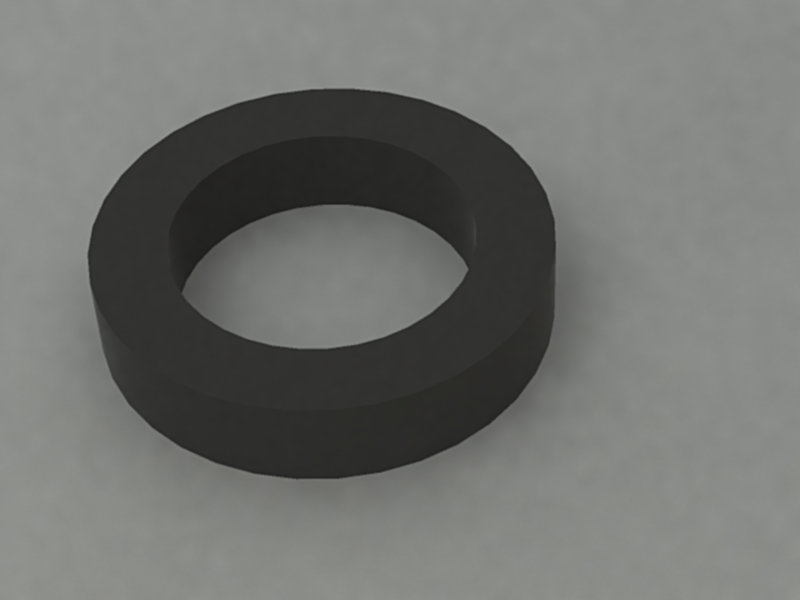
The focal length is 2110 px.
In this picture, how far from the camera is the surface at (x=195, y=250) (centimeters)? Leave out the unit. 54
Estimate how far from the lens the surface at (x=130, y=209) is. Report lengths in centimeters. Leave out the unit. 53
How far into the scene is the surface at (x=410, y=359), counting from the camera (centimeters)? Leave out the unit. 49
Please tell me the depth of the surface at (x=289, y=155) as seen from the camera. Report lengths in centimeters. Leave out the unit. 55
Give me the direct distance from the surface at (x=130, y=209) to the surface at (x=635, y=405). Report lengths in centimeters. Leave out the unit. 13
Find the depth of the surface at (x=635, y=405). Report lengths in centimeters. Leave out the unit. 51
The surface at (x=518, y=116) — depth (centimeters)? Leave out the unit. 58
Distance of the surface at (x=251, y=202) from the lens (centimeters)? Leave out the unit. 55
